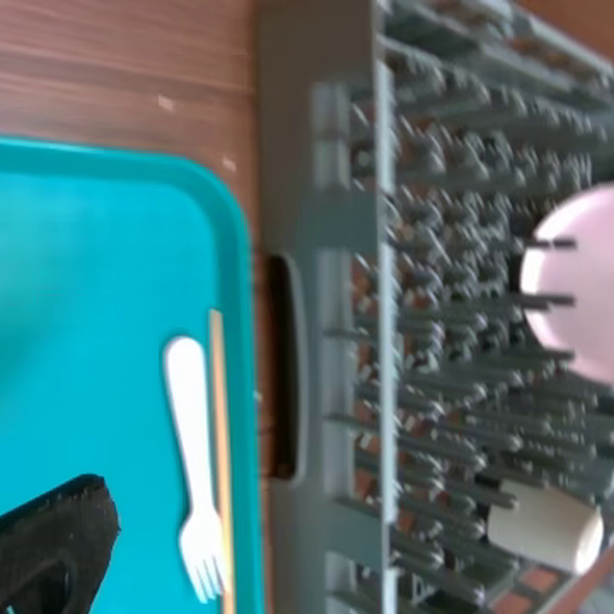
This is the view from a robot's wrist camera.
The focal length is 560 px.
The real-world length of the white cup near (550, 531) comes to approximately 98 mm.
